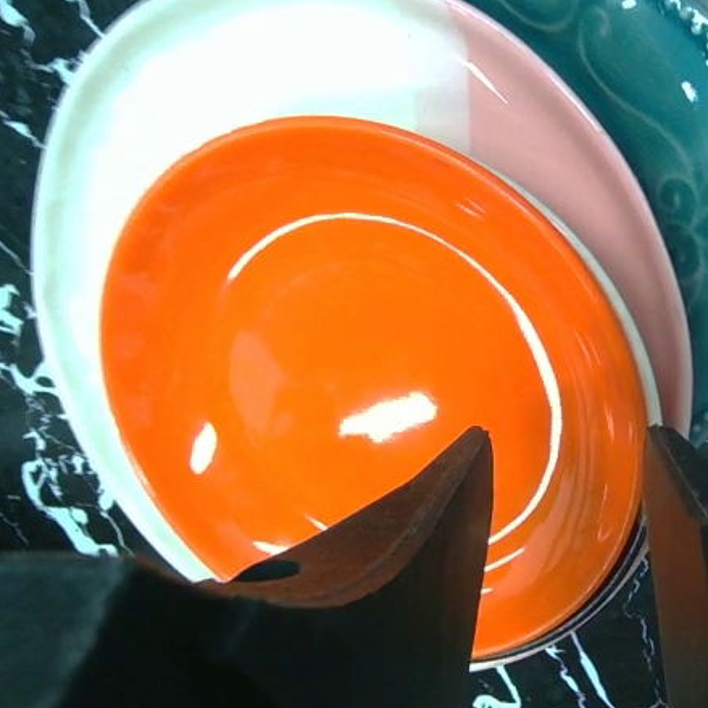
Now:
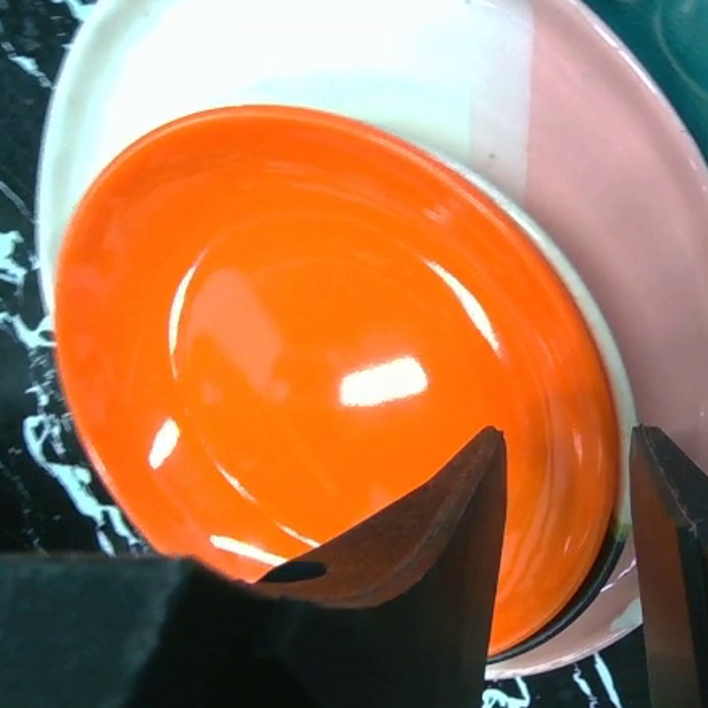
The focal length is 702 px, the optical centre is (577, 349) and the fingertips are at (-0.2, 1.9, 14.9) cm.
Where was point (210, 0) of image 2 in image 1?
[184, 54]
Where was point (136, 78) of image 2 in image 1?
[120, 128]
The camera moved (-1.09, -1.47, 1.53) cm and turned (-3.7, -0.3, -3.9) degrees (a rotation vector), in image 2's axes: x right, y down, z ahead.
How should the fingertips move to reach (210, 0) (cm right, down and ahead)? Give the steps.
Same point in image 1: (184, 54)
Lens distortion: small
Corrected for the turn = (184, 54) rotated by (3.7, 0.3, 3.9) degrees = (200, -27)
Disparity in y = -27 - 0 = -27 px
Pixels from centre = -27 - 349 = -376 px
Depth = (focal length * move down - pixels from centre * move ahead) / disparity = (702 * (-1.47) - (-376) * 1.53) / (-27) = (-1031.94 - (-575.28)) / (-27) = -456.66 / (-27) = 16.9 cm
Right of the camera: about -9.0 cm
Down from the camera: about -8.5 cm
From the fingertips = (right, down, depth) - fingertips = (-9.0, -8.5, 16.9) - (-0.2, 1.9, 14.9) = (-8.8, -10.4, 2.0) cm
Would the fingertips close on that exact spot? no
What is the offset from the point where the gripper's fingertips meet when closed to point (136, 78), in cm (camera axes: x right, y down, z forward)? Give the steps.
Same point in image 1: (120, 128)
Lens distortion: small
Corrected for the turn = (120, 128) rotated by (3.7, 0.3, 3.9) degrees = (132, 46)
Disparity in y = 46 - 78 = -32 px
Pixels from centre = 46 - 349 = -303 px
Depth = (focal length * move down - pixels from centre * move ahead) / disparity = (702 * (-1.47) - (-303) * 1.53) / (-32) = (-1031.94 - (-463.59)) / (-32) = -568.35 / (-32) = 17.8 cm
Right of the camera: about -11.4 cm
Down from the camera: about -6.9 cm
From the fingertips = (right, down, depth) - fingertips = (-11.4, -6.9, 17.8) - (-0.2, 1.9, 14.9) = (-11.2, -8.8, 2.9) cm
Would the fingertips close on that exact spot? no
